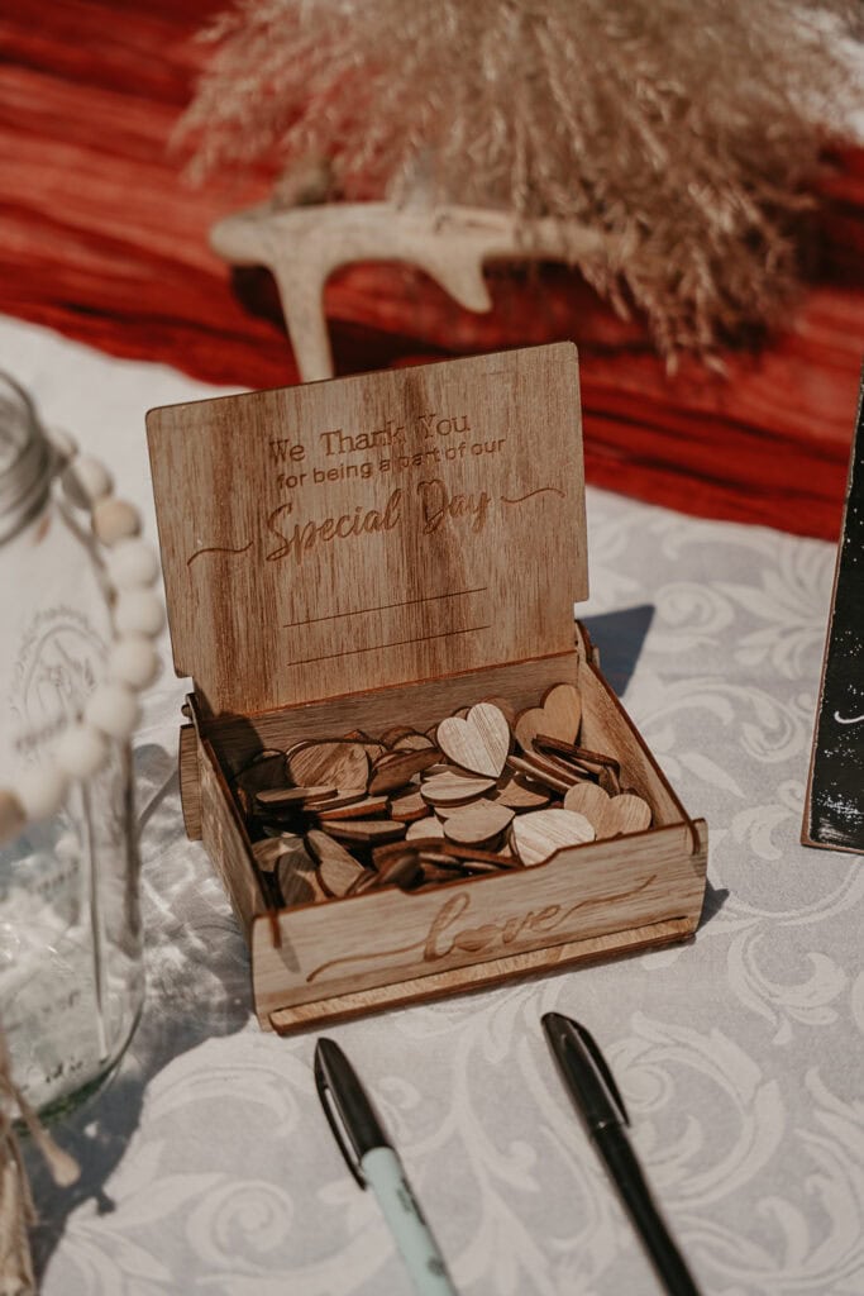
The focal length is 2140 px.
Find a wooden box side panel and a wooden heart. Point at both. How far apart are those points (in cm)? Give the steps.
Wooden box side panel: pixel (478, 918), depth ~ 71.8 cm
Wooden heart: pixel (366, 829), depth ~ 75.7 cm
Gap in the image plane ~ 4.7 cm
Depth gap = 75.7 - 71.8 = 3.9 cm
Total distance = sqrt(gap in the image plane**2 + depth gap**2) = sqrt(4.7**2 + 3.9**2) = 6.1 cm
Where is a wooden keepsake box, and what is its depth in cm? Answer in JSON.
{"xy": [386, 639], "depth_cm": 79.6}
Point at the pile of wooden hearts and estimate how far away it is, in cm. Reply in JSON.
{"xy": [432, 801], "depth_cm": 77.1}
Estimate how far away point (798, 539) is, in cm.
95.0
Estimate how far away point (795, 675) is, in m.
0.876
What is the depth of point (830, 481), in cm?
97.0
